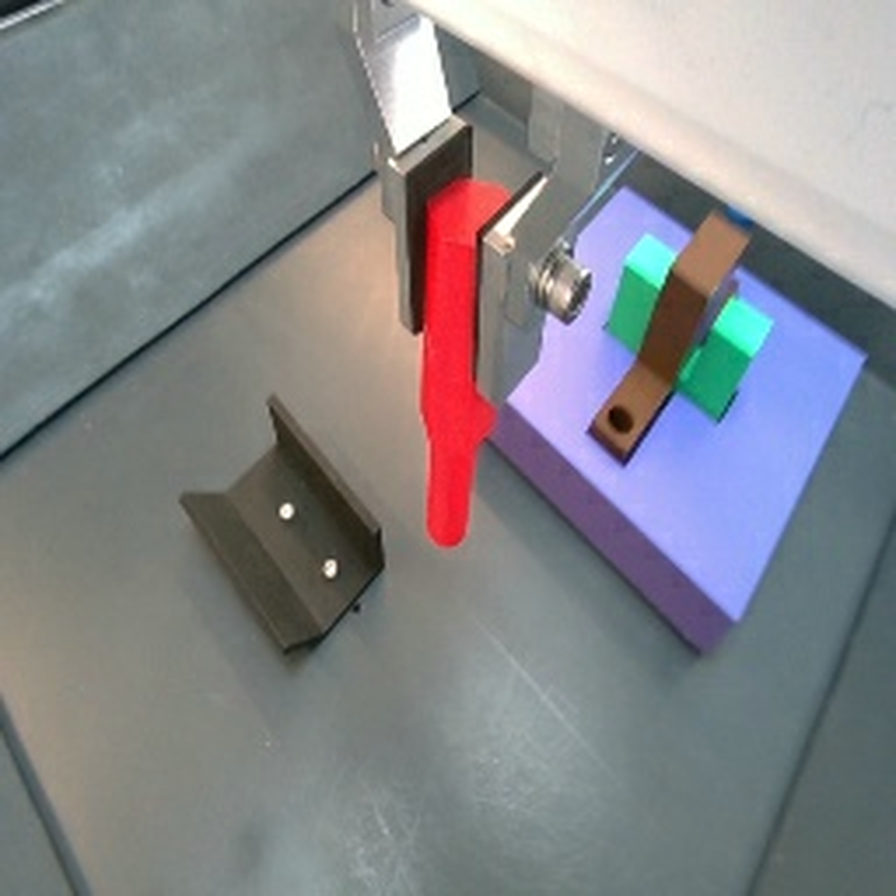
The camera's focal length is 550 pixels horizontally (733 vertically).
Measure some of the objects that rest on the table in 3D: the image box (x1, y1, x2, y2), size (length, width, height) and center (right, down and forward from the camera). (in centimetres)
- black angled bracket: [182, 396, 385, 651]; [11.7, 8.5, 4.6]; [-11.6, 4.5, 38.7] cm

